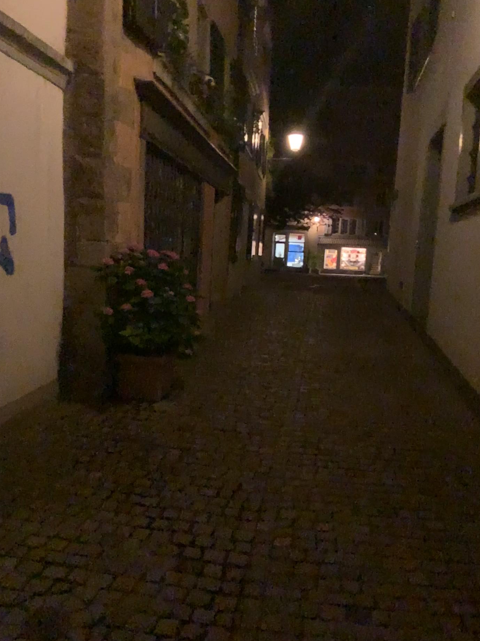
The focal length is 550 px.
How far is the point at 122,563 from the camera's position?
2.54m

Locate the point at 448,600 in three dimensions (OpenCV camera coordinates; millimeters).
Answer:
(871, 1168, 2338)

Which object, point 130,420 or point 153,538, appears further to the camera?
point 130,420

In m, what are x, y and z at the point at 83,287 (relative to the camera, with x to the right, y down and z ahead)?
(-1.28, -0.27, 4.52)

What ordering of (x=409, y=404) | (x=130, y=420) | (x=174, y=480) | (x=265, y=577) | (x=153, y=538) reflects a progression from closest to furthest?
(x=265, y=577)
(x=153, y=538)
(x=174, y=480)
(x=130, y=420)
(x=409, y=404)

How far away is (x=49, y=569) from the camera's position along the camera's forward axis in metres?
2.48

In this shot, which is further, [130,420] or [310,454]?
[130,420]

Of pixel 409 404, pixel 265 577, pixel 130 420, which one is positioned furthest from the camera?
pixel 409 404

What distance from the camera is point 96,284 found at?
4.56 metres

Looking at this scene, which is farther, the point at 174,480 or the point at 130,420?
the point at 130,420

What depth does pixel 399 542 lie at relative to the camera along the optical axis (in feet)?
9.04

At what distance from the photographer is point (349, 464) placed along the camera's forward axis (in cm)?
366

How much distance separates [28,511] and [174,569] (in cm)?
90

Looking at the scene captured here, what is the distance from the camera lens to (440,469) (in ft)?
11.7

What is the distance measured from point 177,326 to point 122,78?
216 centimetres

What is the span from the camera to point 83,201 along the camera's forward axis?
175 inches

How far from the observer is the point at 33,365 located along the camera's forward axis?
425 cm

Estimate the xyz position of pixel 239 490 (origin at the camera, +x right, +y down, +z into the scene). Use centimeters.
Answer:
(0, 101, 329)

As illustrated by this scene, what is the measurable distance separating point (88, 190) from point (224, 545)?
299cm

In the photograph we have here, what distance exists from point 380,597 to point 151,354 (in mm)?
2901

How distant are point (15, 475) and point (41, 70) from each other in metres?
2.77

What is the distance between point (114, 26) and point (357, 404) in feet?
12.3

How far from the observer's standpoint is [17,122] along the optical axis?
3715 millimetres
